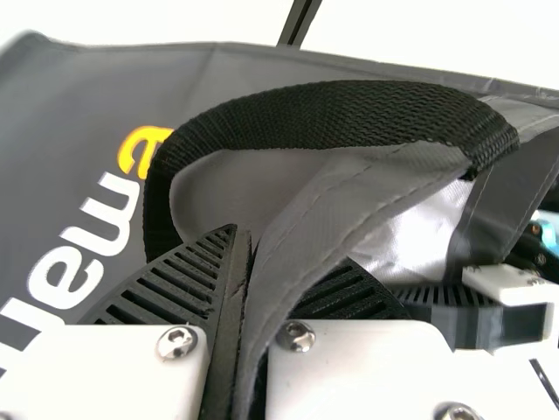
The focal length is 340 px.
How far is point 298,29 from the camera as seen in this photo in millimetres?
437

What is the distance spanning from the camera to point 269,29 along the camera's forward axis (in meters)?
0.42

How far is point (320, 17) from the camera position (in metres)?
0.43

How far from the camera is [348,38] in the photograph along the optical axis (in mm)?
471
